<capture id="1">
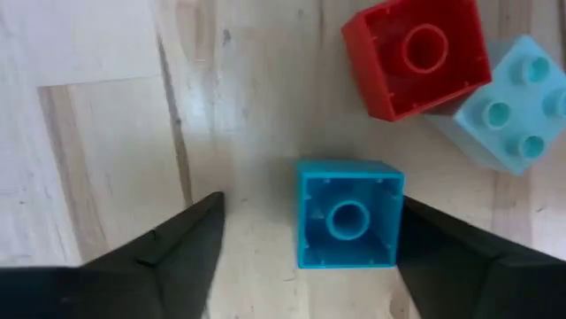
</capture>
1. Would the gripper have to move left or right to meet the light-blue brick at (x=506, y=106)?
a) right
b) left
a)
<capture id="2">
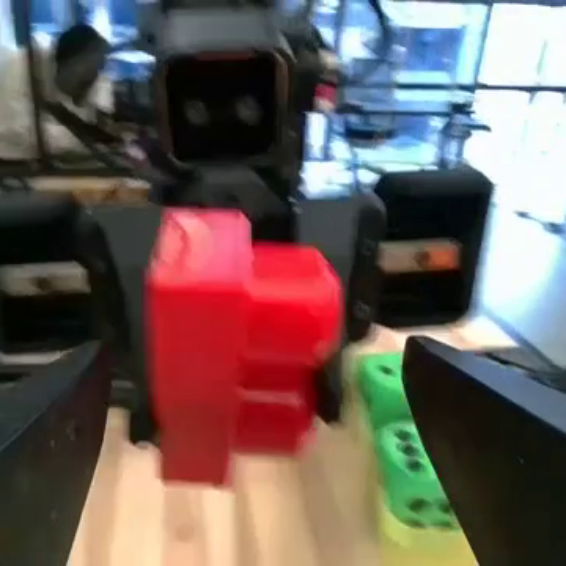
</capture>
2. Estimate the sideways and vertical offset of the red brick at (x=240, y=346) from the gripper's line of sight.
0.7 cm to the left and 0.7 cm up.
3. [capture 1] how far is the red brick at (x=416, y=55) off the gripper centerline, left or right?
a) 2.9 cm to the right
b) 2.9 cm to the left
a)
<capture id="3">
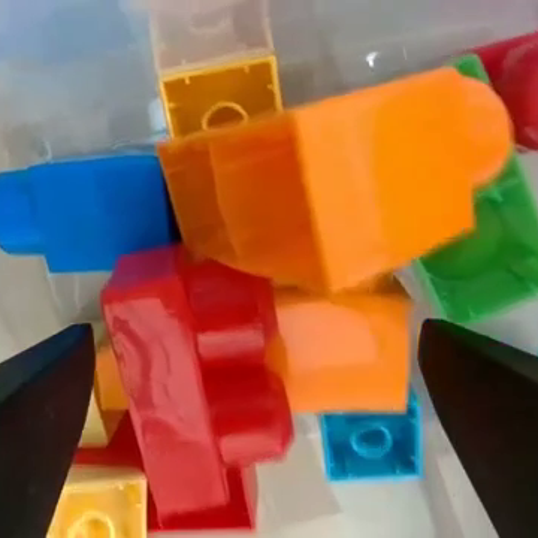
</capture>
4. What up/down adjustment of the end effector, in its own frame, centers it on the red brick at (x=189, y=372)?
0.6 cm down.
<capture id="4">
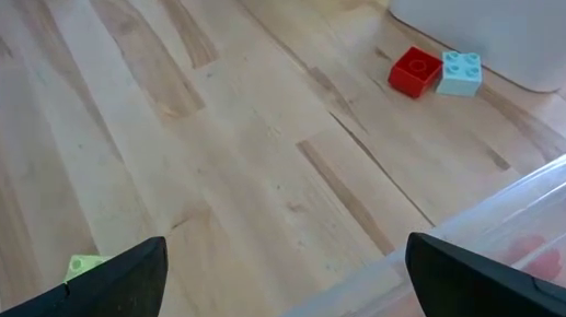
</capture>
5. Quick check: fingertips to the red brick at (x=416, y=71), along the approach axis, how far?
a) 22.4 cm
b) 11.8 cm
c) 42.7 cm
a)
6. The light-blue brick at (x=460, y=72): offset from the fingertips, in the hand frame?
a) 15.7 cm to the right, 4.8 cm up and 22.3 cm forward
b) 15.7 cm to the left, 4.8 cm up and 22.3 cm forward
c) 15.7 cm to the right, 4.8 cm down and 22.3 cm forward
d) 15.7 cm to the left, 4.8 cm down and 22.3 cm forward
a)
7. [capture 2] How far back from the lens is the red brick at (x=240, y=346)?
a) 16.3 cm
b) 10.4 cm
b)
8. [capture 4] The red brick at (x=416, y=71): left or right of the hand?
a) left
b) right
b)
